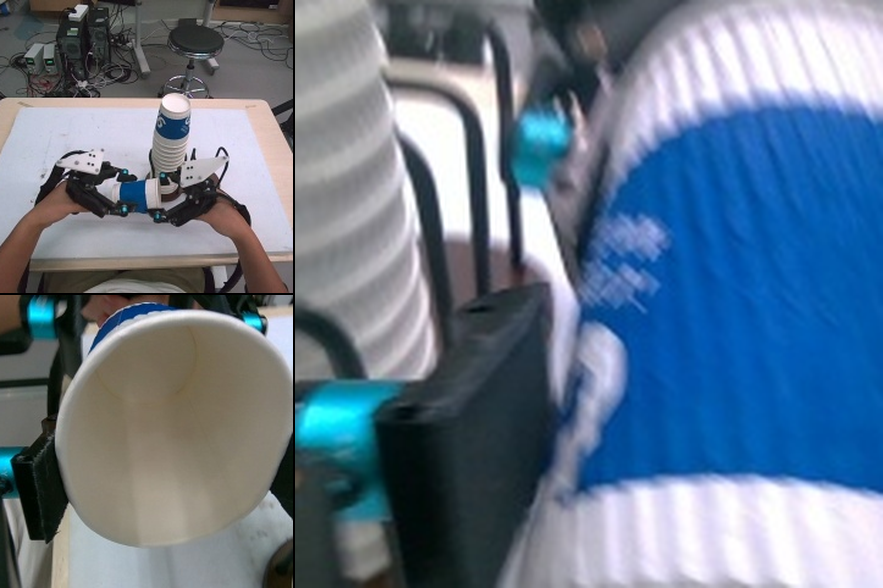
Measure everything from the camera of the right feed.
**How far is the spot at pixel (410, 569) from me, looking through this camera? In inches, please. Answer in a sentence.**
The distance from the camera to the spot at pixel (410, 569) is 3 inches.

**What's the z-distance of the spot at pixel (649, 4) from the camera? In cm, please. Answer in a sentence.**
In camera coordinates, the spot at pixel (649, 4) has a depth of 15 centimeters.

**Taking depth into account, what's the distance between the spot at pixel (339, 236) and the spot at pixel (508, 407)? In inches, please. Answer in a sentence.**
The distance separating the spot at pixel (339, 236) and the spot at pixel (508, 407) is roughly 4 inches.

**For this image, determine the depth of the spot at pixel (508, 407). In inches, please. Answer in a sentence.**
From where the picture was taken, the spot at pixel (508, 407) is about 3 inches away.

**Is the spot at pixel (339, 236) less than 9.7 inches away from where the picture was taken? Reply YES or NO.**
YES

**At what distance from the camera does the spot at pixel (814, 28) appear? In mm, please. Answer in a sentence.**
From where the picture was taken, the spot at pixel (814, 28) is about 125 millimeters away.

